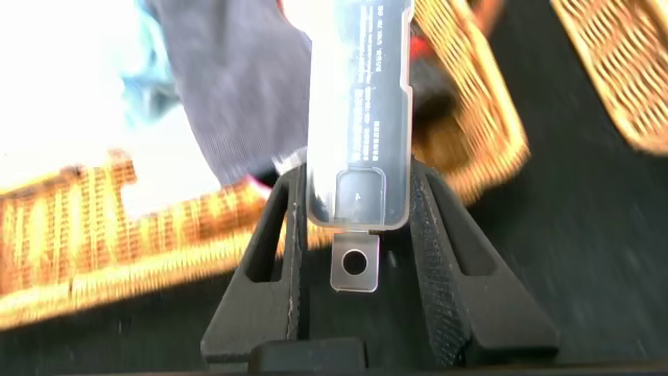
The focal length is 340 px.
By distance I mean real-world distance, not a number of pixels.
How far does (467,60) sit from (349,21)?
0.436 ft

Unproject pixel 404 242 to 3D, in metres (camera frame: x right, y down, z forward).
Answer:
(0.056, 0.041, 0.246)

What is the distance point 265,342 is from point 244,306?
0.045 ft

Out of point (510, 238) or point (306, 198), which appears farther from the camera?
point (510, 238)

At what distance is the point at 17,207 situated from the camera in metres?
0.280

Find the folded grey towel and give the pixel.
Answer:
[245, 99]

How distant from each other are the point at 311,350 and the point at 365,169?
63 mm

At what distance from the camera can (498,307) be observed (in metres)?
0.071

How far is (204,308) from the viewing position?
9.66 inches

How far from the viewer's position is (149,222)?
10.35 inches

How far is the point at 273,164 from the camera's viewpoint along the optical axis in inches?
7.49

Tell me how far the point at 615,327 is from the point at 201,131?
285mm

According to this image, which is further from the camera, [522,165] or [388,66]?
[522,165]

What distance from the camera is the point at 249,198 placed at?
0.857 ft

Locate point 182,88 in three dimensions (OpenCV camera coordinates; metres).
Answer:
(-0.086, -0.058, 0.198)

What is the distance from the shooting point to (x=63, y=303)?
9.63 inches

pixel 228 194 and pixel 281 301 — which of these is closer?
pixel 281 301

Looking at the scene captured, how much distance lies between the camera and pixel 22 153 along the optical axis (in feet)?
0.677
